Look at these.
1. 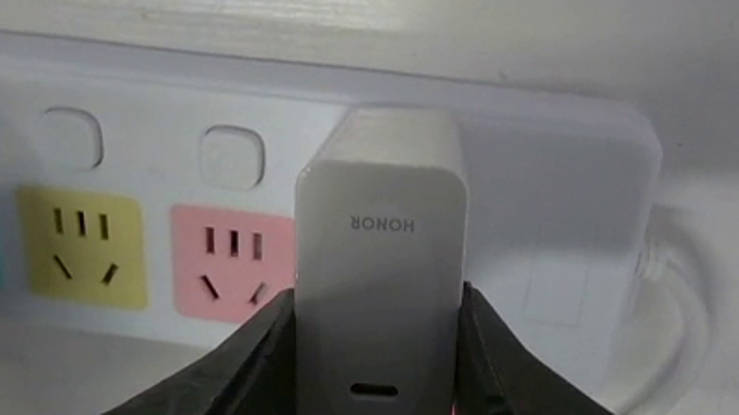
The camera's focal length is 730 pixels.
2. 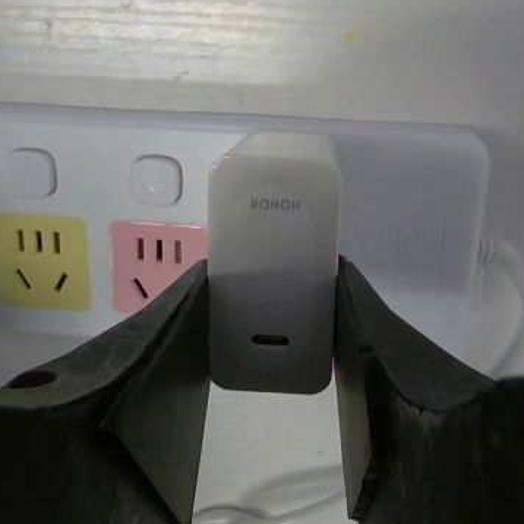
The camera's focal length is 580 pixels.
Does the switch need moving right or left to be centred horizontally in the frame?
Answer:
right
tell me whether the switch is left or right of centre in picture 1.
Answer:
left
